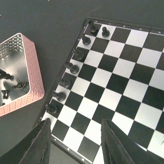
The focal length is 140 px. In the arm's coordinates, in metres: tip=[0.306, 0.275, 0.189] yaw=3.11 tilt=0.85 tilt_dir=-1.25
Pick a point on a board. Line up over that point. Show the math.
Board: pixel (127, 85)
Going straight down, the gripper lands at: (111, 127)
Offset right in the picture ≈ 0.033 m
Offset up in the picture ≈ 0.068 m
Picture right, in the arm's axes = (cos(yaw), sin(yaw)) = (cos(3.11), sin(3.11)) = (-1.000, 0.032)
Picture up, in the arm's axes = (-sin(yaw), cos(yaw)) = (-0.032, -1.000)
Move = offset right × picture right + offset up × picture up = 0.033 × (-1.000, 0.032) + 0.068 × (-0.032, -1.000) = (-0.035, -0.067) m
New position = tip + move = (0.306, 0.275) + (-0.035, -0.067) = (0.271, 0.208) m
Distance to move = √((-0.035)² + (-0.067)²) = 0.076 m
Already lined up (within 0.02 m)? 0.076 ≥ 0.02, so no
